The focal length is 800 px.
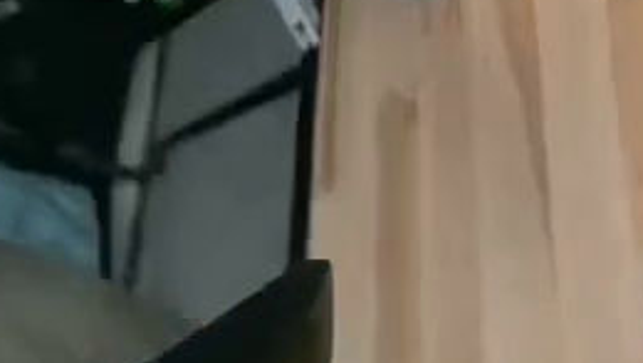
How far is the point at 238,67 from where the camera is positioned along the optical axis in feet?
7.970

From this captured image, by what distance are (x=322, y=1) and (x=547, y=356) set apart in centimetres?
35.8

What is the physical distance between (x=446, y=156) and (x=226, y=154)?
1.845 metres

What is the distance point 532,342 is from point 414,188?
13.4 centimetres

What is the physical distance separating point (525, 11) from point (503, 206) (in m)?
0.123

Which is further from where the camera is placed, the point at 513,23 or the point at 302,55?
the point at 302,55

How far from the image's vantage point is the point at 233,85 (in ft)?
7.950

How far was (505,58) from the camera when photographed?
474mm

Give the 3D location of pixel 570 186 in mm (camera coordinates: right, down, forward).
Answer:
(131, 3, 410)

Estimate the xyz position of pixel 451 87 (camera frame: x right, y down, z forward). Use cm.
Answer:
(8.3, -5.9, 50.1)

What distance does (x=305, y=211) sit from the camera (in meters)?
0.570

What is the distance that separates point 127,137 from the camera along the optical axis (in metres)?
2.834

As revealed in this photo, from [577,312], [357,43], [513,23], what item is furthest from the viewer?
[357,43]

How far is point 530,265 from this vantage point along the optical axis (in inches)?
16.31

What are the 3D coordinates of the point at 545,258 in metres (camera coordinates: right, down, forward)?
(0.117, 0.040, 0.408)

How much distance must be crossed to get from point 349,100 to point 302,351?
490 mm

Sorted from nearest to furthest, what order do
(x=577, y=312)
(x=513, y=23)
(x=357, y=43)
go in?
(x=577, y=312) < (x=513, y=23) < (x=357, y=43)

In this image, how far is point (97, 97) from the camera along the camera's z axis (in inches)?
114.70

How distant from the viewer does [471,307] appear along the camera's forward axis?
434 millimetres

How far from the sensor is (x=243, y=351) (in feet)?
0.260

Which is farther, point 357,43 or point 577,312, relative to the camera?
point 357,43

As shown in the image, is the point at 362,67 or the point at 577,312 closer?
the point at 577,312

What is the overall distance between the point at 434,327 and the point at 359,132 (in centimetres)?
16.0
